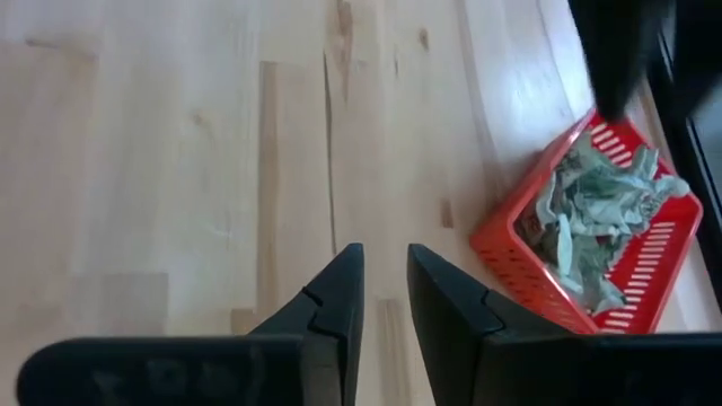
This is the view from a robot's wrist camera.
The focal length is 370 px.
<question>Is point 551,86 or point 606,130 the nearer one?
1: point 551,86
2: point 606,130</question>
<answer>2</answer>
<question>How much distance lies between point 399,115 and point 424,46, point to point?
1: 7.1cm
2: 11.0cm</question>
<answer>1</answer>
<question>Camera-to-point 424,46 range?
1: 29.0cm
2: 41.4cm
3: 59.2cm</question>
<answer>1</answer>
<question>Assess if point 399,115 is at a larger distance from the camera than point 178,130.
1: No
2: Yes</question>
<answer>2</answer>
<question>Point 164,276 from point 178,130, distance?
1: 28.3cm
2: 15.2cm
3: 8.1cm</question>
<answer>3</answer>
